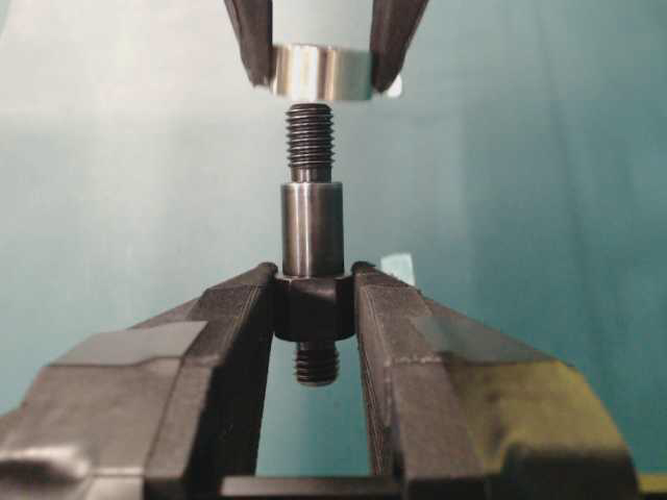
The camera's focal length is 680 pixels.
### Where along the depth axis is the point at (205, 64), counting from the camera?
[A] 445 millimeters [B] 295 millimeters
[B]

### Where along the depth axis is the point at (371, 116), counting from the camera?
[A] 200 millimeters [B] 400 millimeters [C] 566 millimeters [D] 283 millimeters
[D]

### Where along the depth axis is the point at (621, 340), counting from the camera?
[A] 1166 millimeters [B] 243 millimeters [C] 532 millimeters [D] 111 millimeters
[B]

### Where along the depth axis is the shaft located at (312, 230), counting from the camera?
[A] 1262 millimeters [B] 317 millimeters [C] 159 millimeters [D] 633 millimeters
[C]

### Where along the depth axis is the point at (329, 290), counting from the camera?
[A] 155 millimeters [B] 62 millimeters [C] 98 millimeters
[A]

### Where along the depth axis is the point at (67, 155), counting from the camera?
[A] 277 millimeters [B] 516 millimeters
[A]

